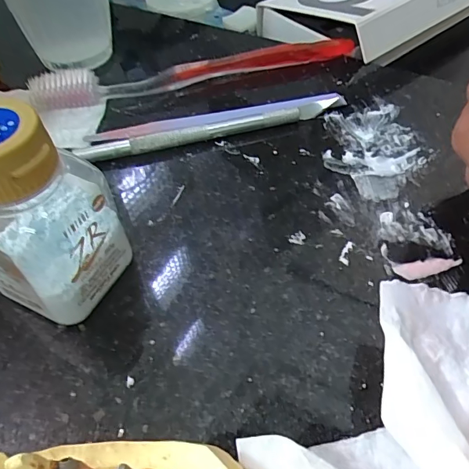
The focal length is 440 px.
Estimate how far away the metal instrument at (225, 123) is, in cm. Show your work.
Edges: (72, 152), (344, 98)
Actual span parallel to the image plane ≈ 14.2 cm
Span in pixels = √((344 - 72)² + (152 - 98)²) = 277 px
Distance = focal length · actual span / span in pixels = 440 · 14.2 / 277 = 22.6 cm
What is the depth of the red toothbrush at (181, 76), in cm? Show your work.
Edges: (27, 90), (351, 52)
Actual span parallel to the image plane ≈ 19.0 cm
Span in pixels = √((351 - 27)² + (90 - 52)²) = 326 px
Distance = focal length · actual span / span in pixels = 440 · 19.0 / 326 = 25.6 cm
